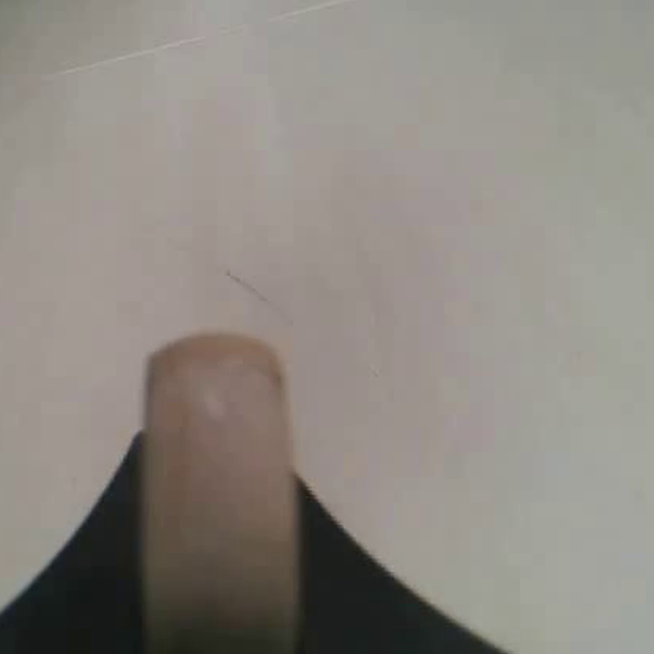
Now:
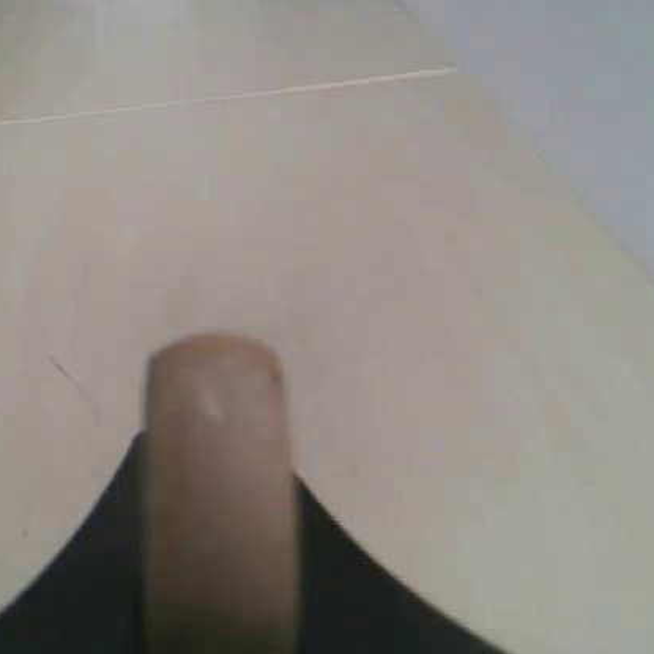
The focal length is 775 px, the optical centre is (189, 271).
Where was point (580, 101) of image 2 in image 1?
out of view
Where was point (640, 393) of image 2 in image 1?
out of view
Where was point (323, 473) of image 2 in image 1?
[545, 354]
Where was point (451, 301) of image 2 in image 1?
[648, 169]
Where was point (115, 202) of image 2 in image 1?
[255, 118]
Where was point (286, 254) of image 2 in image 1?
[450, 145]
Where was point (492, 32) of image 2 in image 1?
out of view
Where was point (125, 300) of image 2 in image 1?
[289, 210]
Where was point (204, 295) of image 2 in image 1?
[371, 196]
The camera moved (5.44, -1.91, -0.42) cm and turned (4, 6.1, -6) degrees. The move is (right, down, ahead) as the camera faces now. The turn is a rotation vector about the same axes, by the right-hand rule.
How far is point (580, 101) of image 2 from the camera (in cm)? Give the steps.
In image 1: out of view, so can't triangulate
Depth by eye ≈ 52.9 cm
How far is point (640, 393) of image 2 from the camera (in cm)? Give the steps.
In image 1: out of view, so can't triangulate
Depth by eye ≈ 40.2 cm
